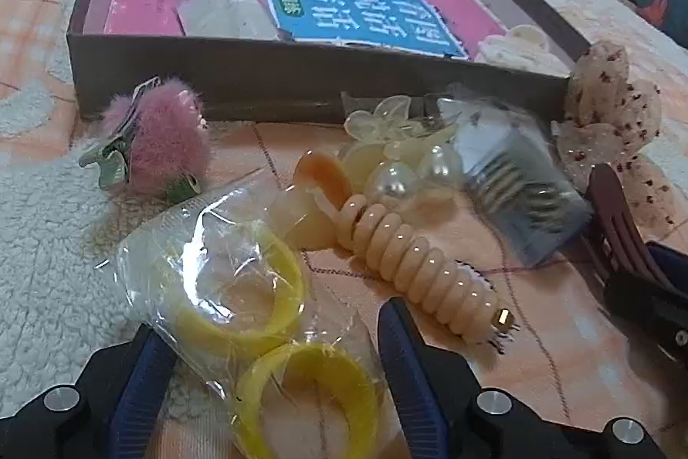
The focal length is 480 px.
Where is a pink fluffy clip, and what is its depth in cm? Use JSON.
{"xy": [154, 151], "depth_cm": 13.3}
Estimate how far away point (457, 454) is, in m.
0.066
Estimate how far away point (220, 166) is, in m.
0.169
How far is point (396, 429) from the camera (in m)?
0.109
